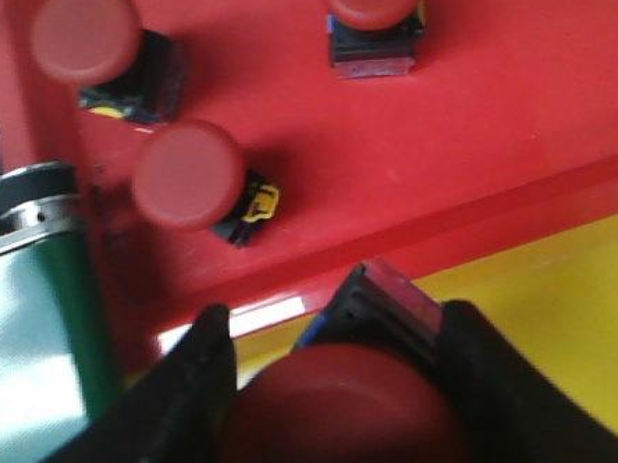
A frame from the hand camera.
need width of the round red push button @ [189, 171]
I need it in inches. Something like 1.4 inches.
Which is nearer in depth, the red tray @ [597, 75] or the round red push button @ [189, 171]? The round red push button is closer to the camera.
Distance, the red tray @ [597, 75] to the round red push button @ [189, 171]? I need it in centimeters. About 18.9 centimeters.
